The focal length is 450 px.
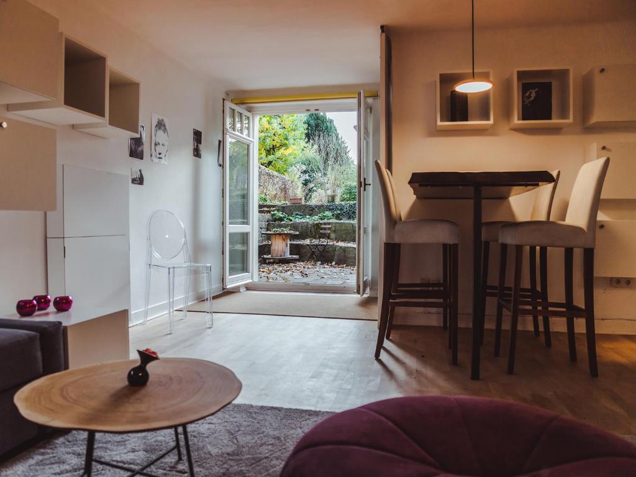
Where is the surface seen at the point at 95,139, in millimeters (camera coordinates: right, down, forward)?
(-1555, -694, 3150)

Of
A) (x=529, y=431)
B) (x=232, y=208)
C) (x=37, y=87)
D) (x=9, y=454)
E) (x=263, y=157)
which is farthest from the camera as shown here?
(x=263, y=157)

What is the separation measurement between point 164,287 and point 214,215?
1.29 m

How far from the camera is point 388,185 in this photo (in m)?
2.67

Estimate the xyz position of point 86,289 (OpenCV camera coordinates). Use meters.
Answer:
(-1.51, 0.33, 2.92)

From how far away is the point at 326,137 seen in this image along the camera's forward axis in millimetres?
11391

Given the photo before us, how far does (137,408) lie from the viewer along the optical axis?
1.03 metres

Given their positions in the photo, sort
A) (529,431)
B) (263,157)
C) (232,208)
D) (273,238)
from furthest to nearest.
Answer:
(263,157) > (273,238) > (232,208) > (529,431)

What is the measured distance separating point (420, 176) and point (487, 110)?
1.55 meters

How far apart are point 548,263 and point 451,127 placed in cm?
127

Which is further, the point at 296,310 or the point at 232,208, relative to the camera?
the point at 232,208

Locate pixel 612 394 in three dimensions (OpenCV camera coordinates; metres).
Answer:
(1.35, 0.71, 2.05)

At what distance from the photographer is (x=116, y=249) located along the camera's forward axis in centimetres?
321

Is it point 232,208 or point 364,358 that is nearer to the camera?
point 364,358

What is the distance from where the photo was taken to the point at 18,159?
2.08 metres

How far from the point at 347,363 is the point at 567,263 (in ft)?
4.77

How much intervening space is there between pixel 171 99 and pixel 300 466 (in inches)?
157

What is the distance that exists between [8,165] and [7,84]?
1.26 feet

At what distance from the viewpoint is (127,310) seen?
2188 mm

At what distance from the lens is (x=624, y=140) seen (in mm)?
3344

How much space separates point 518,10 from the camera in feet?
10.6

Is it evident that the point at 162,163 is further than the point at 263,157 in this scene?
No

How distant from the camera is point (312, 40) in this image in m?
3.88
